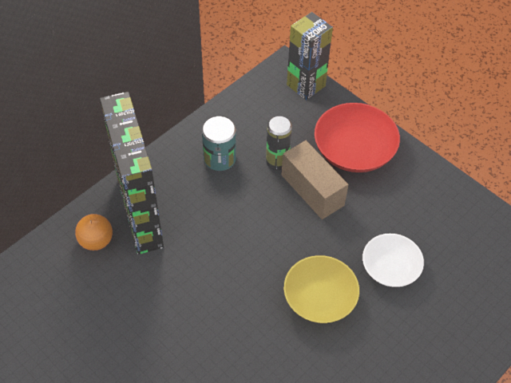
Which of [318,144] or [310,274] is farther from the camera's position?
[318,144]

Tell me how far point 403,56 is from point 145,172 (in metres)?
1.806

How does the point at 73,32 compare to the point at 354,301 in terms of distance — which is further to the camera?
the point at 73,32

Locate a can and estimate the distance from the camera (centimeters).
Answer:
(278, 141), 175.5 centimeters

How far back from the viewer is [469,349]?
1605 millimetres

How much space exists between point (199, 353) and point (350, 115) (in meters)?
0.672

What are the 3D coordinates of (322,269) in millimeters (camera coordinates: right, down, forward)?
(139, 161, 1684)

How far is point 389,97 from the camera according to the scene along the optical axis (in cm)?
294.7

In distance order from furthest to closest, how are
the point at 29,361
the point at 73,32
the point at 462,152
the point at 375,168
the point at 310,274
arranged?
the point at 462,152 → the point at 73,32 → the point at 375,168 → the point at 310,274 → the point at 29,361

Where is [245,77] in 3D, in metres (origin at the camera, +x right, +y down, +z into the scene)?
(-0.025, -0.280, 2.004)

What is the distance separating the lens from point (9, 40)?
6.015 feet

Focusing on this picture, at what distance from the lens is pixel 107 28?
2055 millimetres

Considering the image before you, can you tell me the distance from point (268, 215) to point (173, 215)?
0.207 metres

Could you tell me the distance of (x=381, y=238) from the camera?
1.717m

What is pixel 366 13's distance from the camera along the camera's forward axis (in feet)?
10.479

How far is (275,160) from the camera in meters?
1.813

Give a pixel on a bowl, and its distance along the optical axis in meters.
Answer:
[357,137], 1.897 meters

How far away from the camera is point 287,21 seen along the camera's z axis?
3.163 meters

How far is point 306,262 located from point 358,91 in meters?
1.412
